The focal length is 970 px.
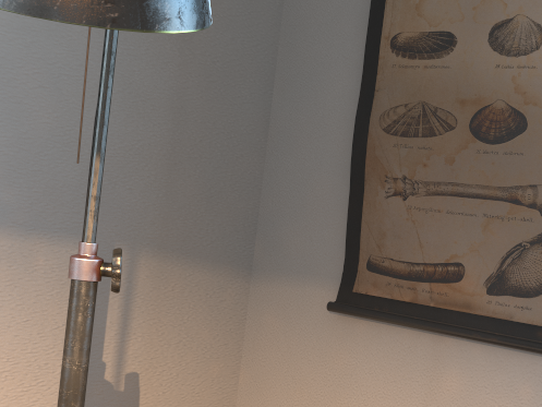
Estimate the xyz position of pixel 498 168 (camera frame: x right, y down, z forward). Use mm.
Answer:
(474, -74, 1990)

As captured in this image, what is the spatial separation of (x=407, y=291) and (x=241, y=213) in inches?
21.2

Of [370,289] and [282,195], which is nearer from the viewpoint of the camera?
[370,289]

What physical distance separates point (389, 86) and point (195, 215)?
0.56 m

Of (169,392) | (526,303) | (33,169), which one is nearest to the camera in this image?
(526,303)

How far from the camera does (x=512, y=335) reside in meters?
1.94

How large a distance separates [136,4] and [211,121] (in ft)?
6.12

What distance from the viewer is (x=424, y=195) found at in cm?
212

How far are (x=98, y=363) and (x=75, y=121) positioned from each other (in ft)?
1.76

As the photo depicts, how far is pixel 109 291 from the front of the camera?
2.21 m

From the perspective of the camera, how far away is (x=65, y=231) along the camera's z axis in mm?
2116

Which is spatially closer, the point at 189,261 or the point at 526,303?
the point at 526,303

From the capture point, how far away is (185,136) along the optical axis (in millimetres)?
2331

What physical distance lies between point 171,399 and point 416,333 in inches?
24.9

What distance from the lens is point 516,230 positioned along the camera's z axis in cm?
195

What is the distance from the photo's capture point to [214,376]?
2.45 metres

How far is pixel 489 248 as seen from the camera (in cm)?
200

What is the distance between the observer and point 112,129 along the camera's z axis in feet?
7.16

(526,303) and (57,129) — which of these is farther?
(57,129)

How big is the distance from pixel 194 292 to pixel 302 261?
0.27 metres

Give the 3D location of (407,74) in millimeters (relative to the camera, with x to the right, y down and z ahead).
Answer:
(306, -289, 2179)

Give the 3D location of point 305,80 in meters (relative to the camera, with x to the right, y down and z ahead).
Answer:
(0.09, -0.31, 2.45)

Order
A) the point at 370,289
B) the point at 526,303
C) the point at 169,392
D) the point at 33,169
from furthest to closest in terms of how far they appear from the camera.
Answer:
the point at 169,392, the point at 370,289, the point at 33,169, the point at 526,303
